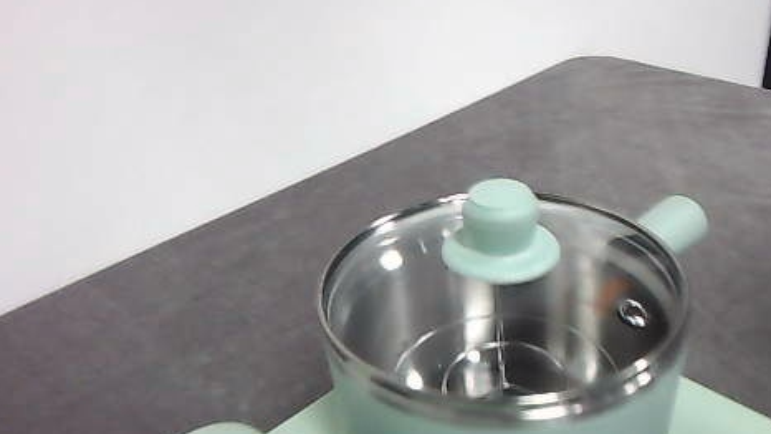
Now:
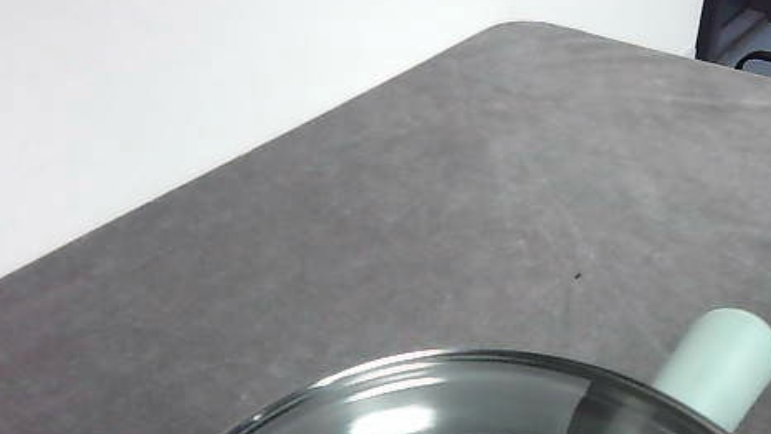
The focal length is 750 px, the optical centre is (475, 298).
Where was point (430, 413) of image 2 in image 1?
hidden
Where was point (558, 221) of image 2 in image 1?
[602, 192]
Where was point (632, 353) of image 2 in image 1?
hidden
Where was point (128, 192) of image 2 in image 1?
[293, 169]
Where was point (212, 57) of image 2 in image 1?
[355, 75]
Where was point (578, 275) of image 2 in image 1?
hidden
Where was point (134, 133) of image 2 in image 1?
[301, 127]
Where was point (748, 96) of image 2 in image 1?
out of view
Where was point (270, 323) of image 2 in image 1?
hidden
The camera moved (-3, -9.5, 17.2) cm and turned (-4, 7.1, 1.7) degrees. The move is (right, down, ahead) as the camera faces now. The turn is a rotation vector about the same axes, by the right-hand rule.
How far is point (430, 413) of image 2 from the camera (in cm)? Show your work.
Match in image 1: hidden, so can't triangulate
Depth ≈ 21.3 cm
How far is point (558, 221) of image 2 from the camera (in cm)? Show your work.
Match in image 1: (602, 192)
Lens distortion: small
With the camera's turn undone = (602, 192) rotated by (4, -7.1, -1.7) degrees = (505, 137)
Shift in y = 137 - 221 = -84 px
Pixels from centre = 137 - 298 = -161 px
Depth = (focal length * move down - pixels from centre * move ahead) / shift = (750 * (-9.5) - (-161) * 17.2) / (-84) = (-7125 - (-2769.2)) / (-84) = -4355.8 / (-84) = 51.9 cm
